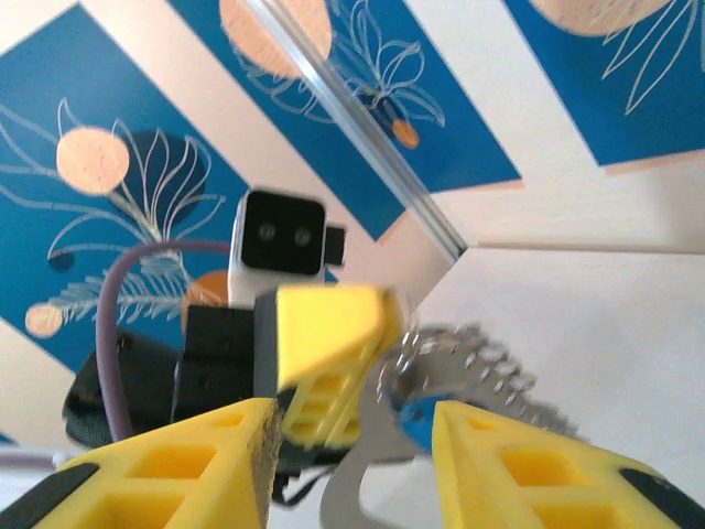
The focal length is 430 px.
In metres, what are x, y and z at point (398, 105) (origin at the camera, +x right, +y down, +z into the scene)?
(0.081, -0.268, 0.726)

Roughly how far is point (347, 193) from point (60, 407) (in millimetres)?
600

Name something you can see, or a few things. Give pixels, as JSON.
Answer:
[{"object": "key", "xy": [422, 424]}, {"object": "grey keyring", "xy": [355, 490]}]

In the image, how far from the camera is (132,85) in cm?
68.8

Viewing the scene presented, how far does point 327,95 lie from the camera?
79.8 cm

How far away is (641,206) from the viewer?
52.4 centimetres

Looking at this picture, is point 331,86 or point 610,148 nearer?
point 610,148

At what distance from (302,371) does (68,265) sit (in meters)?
0.686

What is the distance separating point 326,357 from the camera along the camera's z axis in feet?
0.412

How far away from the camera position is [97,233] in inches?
26.74

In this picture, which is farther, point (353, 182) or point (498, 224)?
point (353, 182)

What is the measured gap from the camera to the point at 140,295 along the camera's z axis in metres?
0.707

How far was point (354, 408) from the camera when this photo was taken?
142 millimetres

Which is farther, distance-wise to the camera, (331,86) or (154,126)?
(331,86)

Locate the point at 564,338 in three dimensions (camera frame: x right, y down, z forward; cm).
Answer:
(26.6, 9.2, 53.5)

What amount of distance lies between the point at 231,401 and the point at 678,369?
437 mm

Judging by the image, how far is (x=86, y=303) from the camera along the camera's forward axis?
2.222ft

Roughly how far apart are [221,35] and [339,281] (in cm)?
48.1
